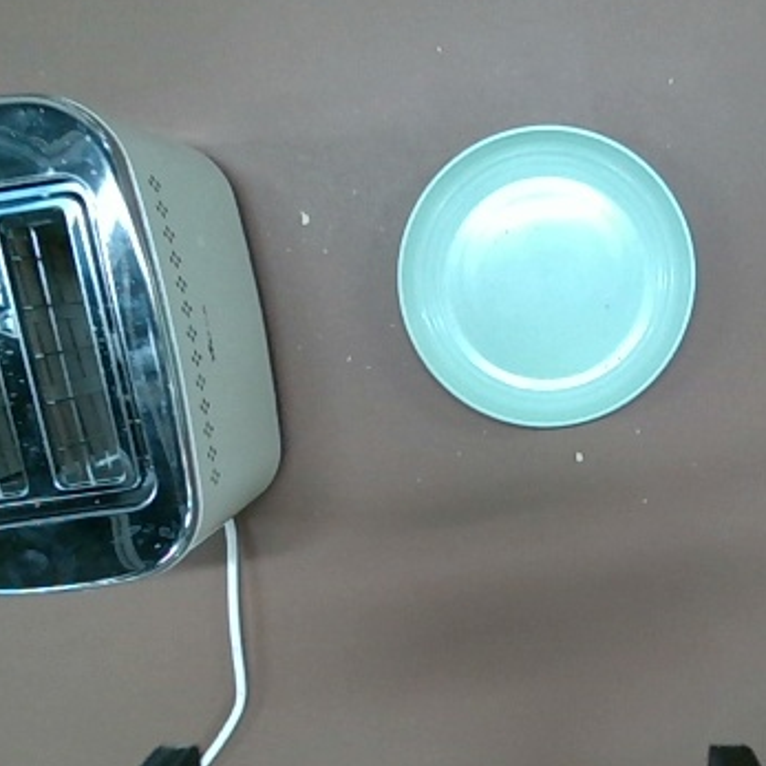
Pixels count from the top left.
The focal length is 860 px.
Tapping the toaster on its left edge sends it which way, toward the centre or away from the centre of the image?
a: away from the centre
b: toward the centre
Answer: b
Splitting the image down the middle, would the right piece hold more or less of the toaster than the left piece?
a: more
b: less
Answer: b
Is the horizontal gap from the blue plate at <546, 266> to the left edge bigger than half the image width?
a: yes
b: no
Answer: a
